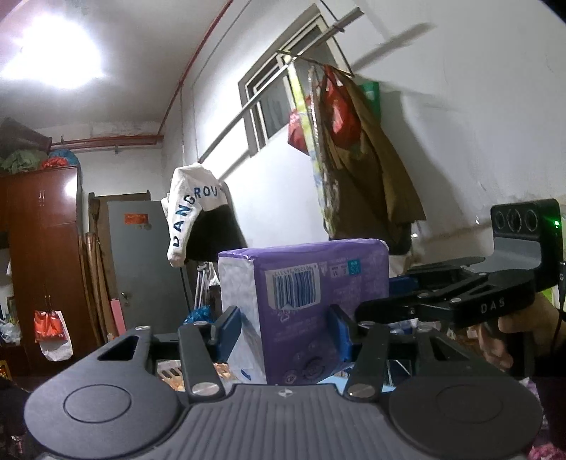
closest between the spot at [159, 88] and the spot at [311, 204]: the spot at [311, 204]
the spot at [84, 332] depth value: 1.73 meters
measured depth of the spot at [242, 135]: 1.46 meters
